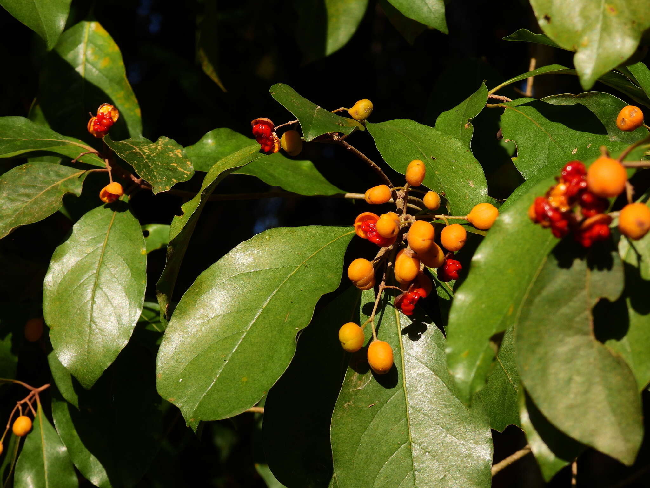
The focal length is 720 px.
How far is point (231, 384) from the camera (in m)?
0.280
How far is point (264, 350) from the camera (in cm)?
28.8
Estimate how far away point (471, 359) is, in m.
0.215
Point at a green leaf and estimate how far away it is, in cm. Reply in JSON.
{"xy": [577, 352], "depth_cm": 21.6}
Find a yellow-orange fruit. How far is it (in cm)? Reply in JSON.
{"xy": [606, 178], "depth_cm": 20.1}
